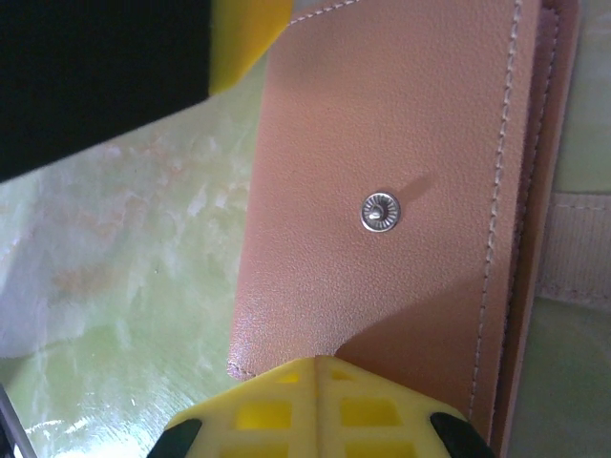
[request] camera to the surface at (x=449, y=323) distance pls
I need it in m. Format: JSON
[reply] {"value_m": 0.078}
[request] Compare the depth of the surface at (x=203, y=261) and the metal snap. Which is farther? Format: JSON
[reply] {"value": "surface at (x=203, y=261)"}
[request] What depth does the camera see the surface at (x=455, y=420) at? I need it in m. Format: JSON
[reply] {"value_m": 0.061}
